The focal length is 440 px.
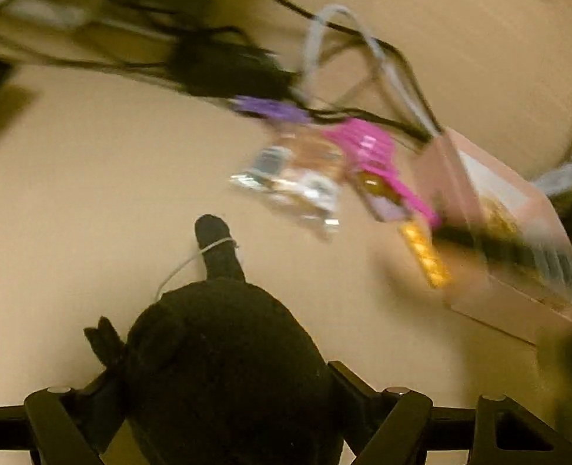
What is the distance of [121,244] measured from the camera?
228mm

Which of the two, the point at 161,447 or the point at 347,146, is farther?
the point at 347,146

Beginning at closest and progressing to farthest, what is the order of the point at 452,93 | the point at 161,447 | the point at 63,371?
the point at 161,447 → the point at 63,371 → the point at 452,93

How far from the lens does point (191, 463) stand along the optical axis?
3.99 inches

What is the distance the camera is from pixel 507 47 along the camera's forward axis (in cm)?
41.6

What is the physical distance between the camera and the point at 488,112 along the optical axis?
47.8 centimetres

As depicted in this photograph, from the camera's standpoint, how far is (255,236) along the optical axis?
28.7cm

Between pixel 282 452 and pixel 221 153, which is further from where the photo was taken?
pixel 221 153

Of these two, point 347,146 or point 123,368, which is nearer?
point 123,368

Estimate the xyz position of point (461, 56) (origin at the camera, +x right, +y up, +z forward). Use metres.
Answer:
(0.196, 0.192, 0.430)

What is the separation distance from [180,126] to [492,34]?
0.346 meters

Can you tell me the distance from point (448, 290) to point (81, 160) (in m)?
0.301

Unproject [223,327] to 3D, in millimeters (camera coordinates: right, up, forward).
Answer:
(-17, -26, 118)

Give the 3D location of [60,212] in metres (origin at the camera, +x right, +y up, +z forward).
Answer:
(-0.122, 0.012, 0.219)

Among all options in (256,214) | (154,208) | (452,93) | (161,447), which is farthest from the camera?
(452,93)

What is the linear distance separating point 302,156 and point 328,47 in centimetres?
18.0

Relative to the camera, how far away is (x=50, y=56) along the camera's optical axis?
298mm

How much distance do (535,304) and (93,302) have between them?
0.352 m

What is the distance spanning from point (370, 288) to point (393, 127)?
0.255 meters

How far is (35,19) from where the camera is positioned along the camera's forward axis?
312 mm

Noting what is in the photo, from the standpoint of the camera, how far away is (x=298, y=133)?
1.115ft

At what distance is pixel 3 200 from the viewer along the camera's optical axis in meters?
0.203

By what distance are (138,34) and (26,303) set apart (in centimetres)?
30.5
